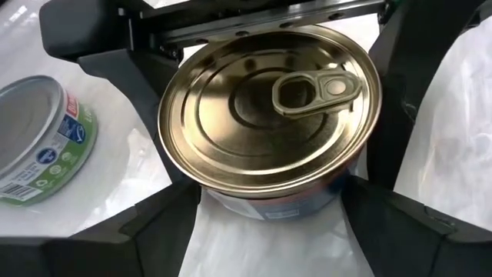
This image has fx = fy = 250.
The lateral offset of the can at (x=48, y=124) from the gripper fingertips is 5in to the left.
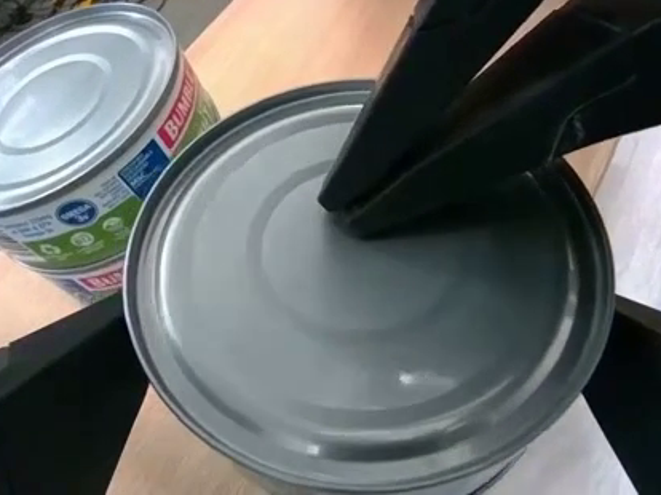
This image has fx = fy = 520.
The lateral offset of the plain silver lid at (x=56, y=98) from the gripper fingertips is 3in to the left.
